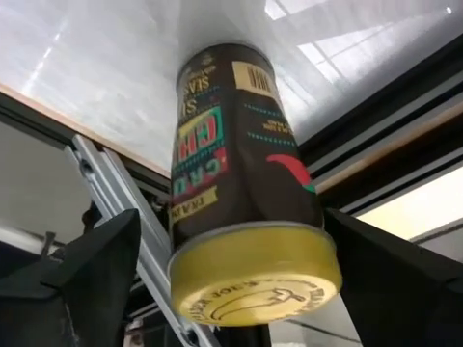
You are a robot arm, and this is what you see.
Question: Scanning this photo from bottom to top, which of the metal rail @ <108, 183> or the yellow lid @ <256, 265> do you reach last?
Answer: The metal rail.

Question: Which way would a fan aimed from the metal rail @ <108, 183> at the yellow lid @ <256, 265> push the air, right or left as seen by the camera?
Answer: Right.

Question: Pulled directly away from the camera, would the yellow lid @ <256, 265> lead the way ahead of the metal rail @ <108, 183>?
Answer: No.

